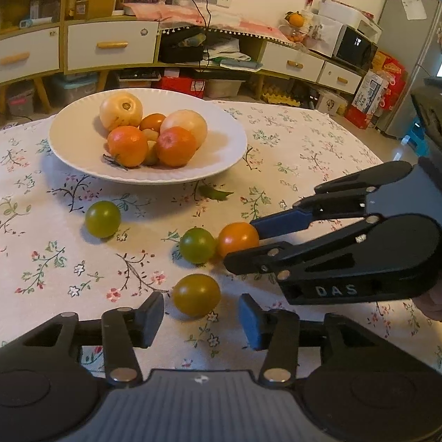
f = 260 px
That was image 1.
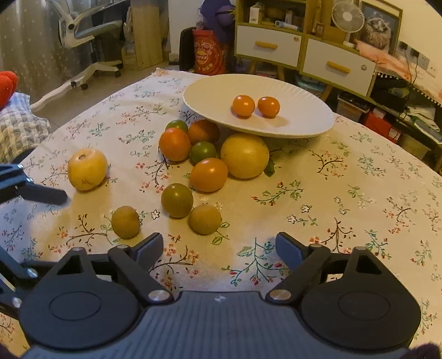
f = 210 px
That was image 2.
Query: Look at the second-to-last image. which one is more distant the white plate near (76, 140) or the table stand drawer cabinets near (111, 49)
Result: The table stand drawer cabinets.
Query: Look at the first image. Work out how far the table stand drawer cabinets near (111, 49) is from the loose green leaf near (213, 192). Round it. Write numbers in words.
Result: Ninety-three centimetres.
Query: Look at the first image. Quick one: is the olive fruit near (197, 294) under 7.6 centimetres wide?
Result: Yes.
